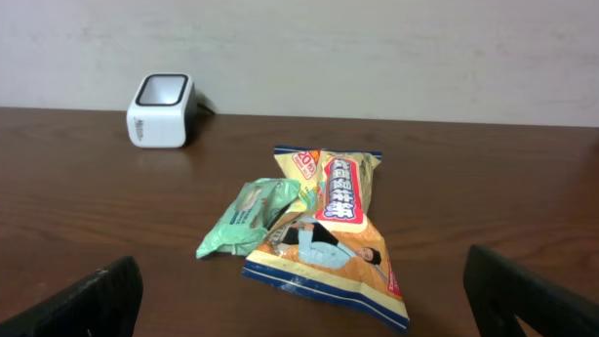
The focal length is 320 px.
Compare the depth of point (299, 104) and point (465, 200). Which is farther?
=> point (299, 104)
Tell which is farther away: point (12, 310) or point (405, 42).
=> point (405, 42)
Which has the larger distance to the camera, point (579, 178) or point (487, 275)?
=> point (579, 178)
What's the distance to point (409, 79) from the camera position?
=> approx. 56.6 cm
